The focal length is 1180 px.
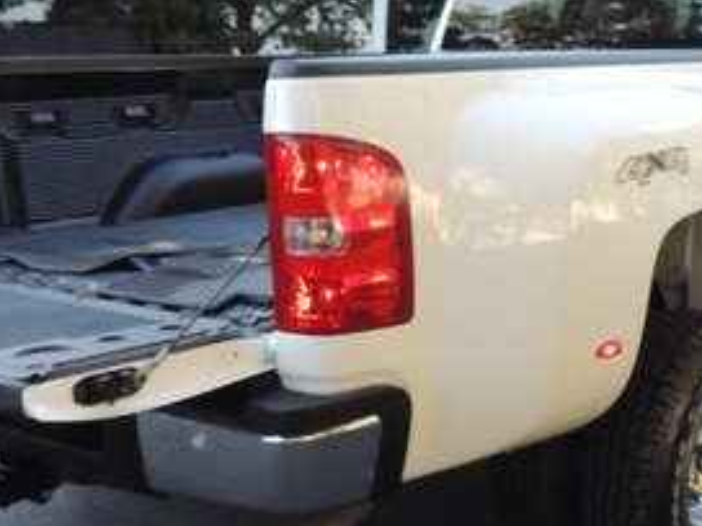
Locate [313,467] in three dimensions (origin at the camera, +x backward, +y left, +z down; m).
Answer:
(-2.31, 0.07, 0.39)

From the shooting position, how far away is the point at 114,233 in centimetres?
418

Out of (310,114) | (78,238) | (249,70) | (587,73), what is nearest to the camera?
(310,114)

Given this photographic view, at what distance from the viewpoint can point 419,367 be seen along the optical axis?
2460 millimetres

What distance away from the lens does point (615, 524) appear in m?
2.94

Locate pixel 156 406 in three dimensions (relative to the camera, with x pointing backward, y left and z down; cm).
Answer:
(-230, 37, 27)

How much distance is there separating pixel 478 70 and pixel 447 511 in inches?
77.7

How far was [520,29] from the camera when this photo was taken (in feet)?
15.8

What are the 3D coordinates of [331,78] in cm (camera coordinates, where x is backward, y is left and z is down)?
(-229, 4, -36)

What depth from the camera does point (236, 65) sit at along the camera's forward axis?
4.89 m

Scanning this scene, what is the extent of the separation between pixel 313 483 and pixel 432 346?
0.38 m

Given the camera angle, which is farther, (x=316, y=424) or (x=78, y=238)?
(x=78, y=238)

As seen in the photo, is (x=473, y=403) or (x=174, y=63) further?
(x=174, y=63)

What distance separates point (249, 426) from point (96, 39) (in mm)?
13118

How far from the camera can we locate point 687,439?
3.02 m

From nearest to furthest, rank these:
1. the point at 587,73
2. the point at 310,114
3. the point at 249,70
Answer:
1. the point at 310,114
2. the point at 587,73
3. the point at 249,70

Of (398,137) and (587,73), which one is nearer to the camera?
(398,137)

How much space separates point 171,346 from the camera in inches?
91.8

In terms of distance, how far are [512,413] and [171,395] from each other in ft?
2.50

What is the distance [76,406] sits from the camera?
2.22m

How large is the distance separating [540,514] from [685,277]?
0.97 m

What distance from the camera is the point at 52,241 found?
399 cm

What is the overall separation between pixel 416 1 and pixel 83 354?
4.59 m
